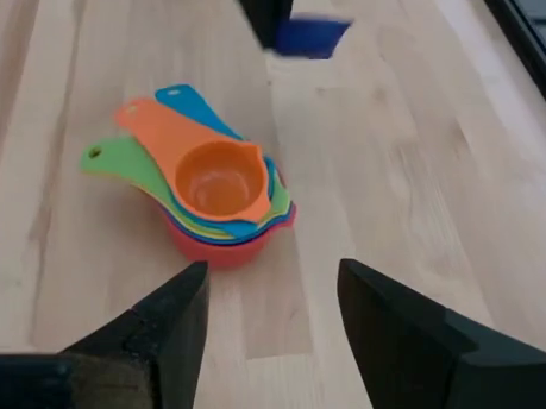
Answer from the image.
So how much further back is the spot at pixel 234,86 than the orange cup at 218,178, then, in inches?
4.7
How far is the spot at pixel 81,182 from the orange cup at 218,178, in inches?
4.8
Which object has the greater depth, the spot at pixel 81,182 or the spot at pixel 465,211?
spot at pixel 465,211
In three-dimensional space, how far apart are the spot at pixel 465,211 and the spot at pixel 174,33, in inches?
13.0
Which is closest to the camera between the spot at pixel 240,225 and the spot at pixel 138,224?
spot at pixel 240,225
